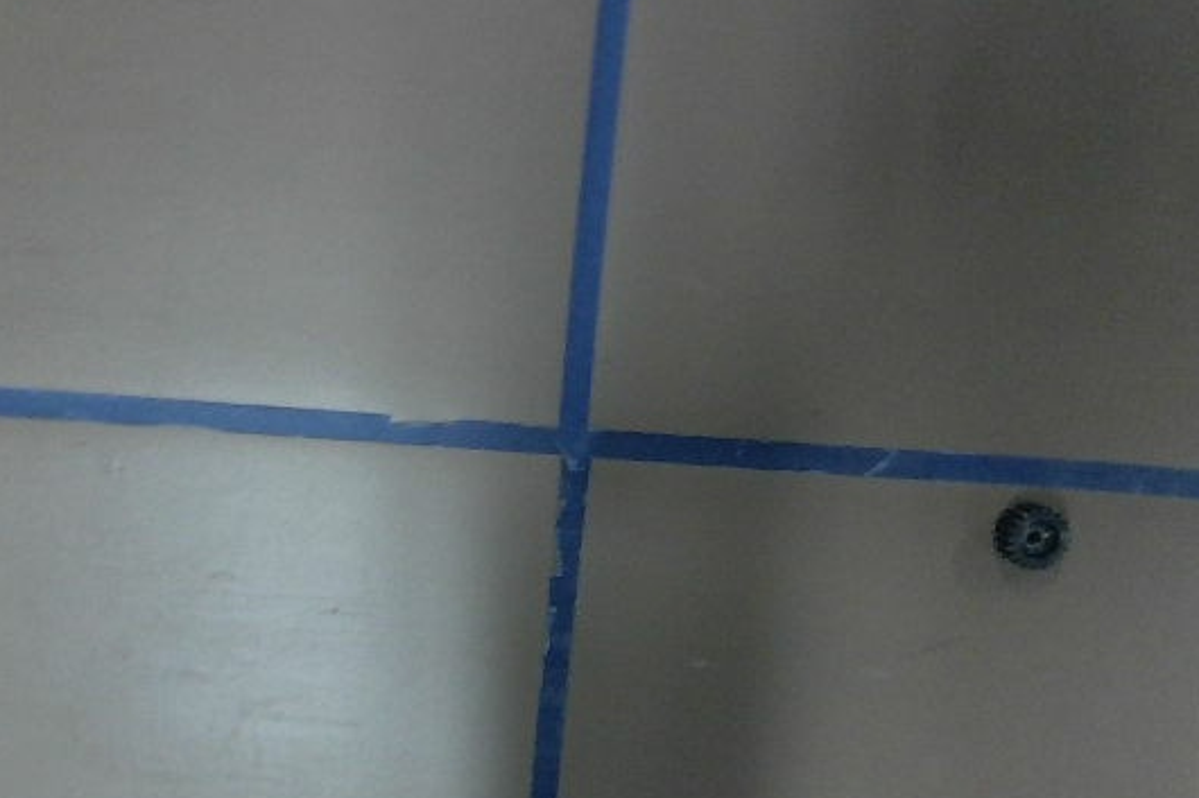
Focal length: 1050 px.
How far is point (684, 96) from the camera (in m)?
0.338
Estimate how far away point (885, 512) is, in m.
0.357
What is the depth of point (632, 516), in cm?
35.9
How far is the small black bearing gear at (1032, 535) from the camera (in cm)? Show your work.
True size ≈ 2.3 cm
Endpoints: (998, 519), (1061, 550)
Size in pixels = sqrt((1061 - 998)^2 + (550 - 519)^2) = 70 px
Distance = focal length * true size / size in pixels = 1050 * 2.3 / 70 = 34.5 cm
